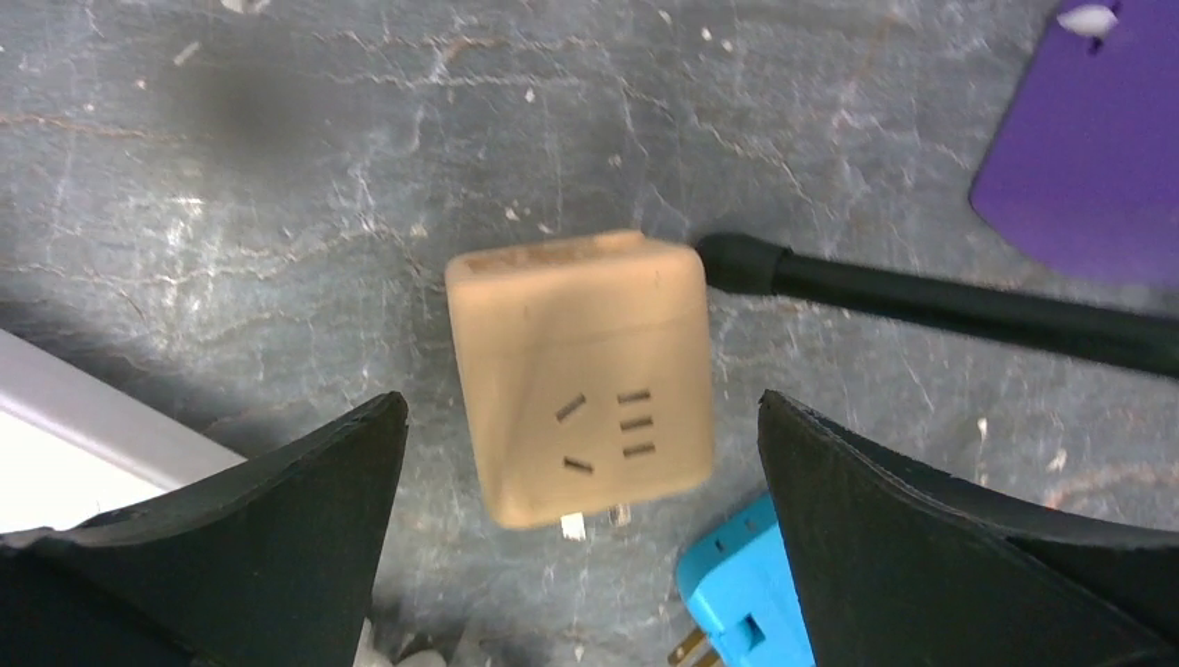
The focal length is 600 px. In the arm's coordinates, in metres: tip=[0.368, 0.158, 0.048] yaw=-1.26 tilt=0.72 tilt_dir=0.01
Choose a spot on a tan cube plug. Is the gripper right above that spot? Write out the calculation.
Tan cube plug: pixel (581, 378)
Where the gripper would land: (581, 404)
Error right in the picture ~ -0.005 m
Error up in the picture ~ 0.012 m
Picture right, in the arm's axes = (cos(yaw), sin(yaw)) = (cos(-1.26), sin(-1.26)) = (0.306, -0.952)
Picture up, in the arm's axes = (-sin(yaw), cos(yaw)) = (0.952, 0.306)
Move = error right * picture right + error up * picture up = -0.005 * (0.306, -0.952) + 0.012 * (0.952, 0.306) = (0.010, 0.008) m
Target = tip + move = (0.368, 0.158) + (0.010, 0.008) = (0.378, 0.166) m
Length of the move = sqrt(0.010**2 + 0.008**2) = 0.013 m
Lined up (within 0.02 m)? 0.013 < 0.02, so yes
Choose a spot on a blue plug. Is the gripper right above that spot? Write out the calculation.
Blue plug: pixel (737, 598)
Where the gripper would land: (581, 404)
Error right in the picture ~ 0.061 m
Error up in the picture ~ -0.083 m
Picture right, in the arm's axes = (cos(yaw), sin(yaw)) = (cos(-1.26), sin(-1.26)) = (0.306, -0.952)
Picture up, in the arm's axes = (-sin(yaw), cos(yaw)) = (0.952, 0.306)
Move = error right * picture right + error up * picture up = 0.061 * (0.306, -0.952) + (-0.083) * (0.952, 0.306) = (-0.060, -0.083) m
Target = tip + move = (0.368, 0.158) + (-0.060, -0.083) = (0.308, 0.075) m
Length of the move = sqrt((-0.060)**2 + (-0.083)**2) = 0.102 m
Lined up (within 0.02 m)? 0.102 >= 0.02, so no
